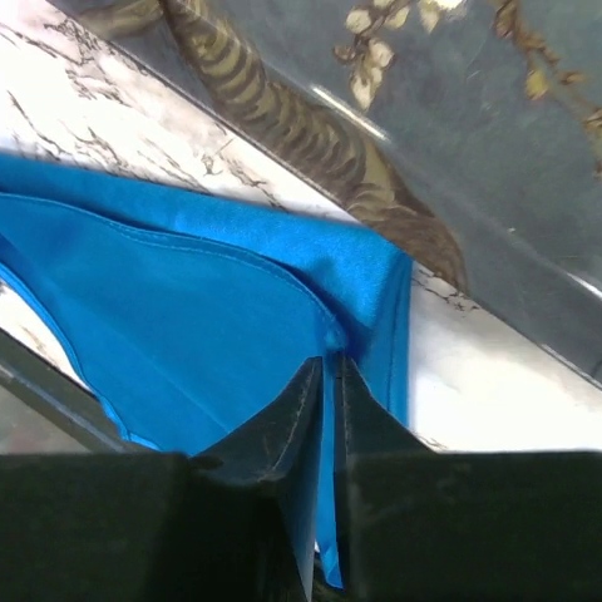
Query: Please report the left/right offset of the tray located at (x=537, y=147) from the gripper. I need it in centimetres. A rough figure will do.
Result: Approximately 5cm to the right.
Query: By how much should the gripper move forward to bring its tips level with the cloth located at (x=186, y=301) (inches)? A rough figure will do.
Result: Something like 2in.
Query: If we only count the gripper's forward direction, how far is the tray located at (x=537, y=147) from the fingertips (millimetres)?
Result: 13mm along the approach axis.
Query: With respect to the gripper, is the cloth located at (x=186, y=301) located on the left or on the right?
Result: Left, as far as I can tell.
